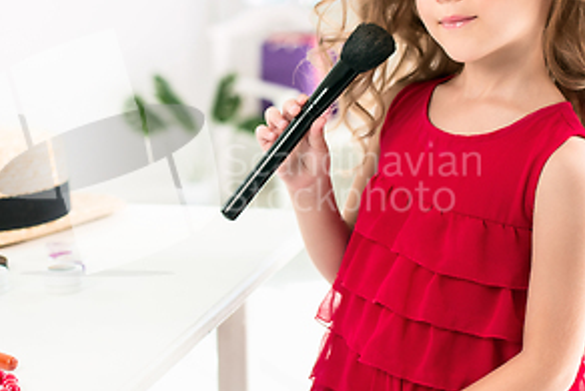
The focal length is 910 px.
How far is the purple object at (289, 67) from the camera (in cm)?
373.6
